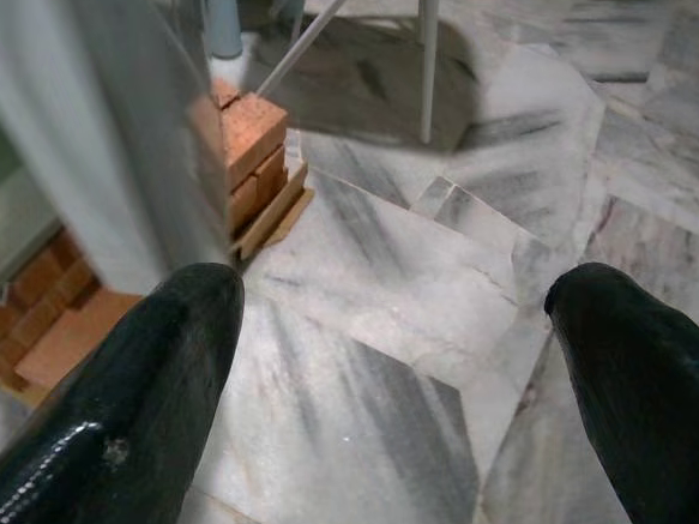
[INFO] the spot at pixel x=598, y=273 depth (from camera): 0.090 m
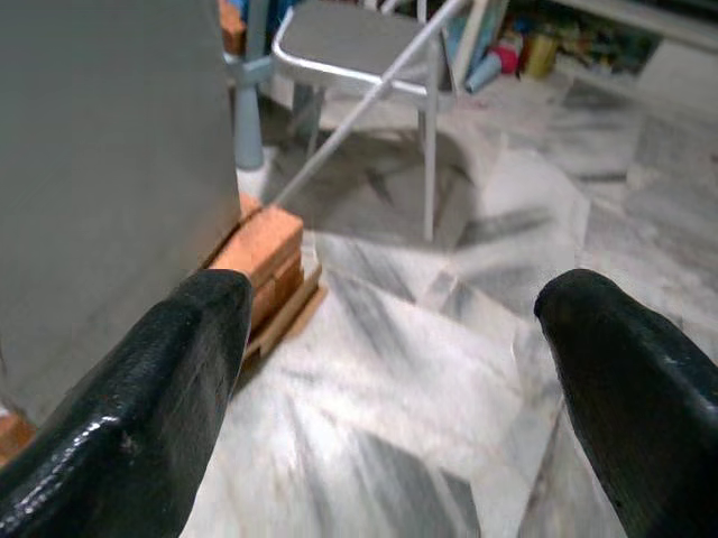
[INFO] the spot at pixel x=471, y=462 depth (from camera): 0.823 m
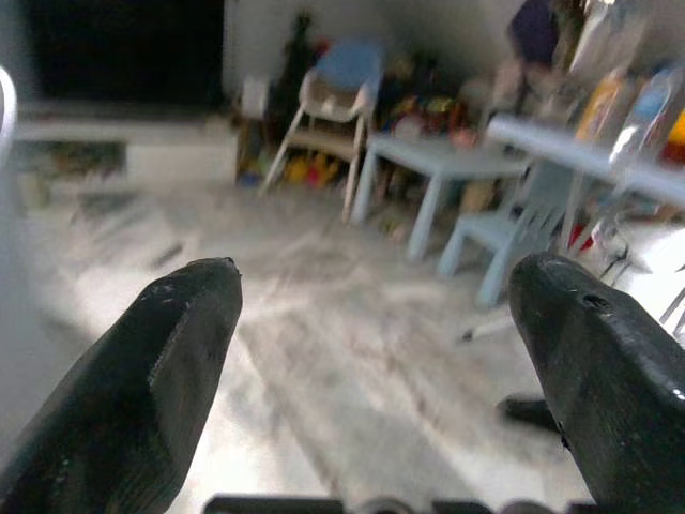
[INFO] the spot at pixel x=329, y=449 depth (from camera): 1.022 m
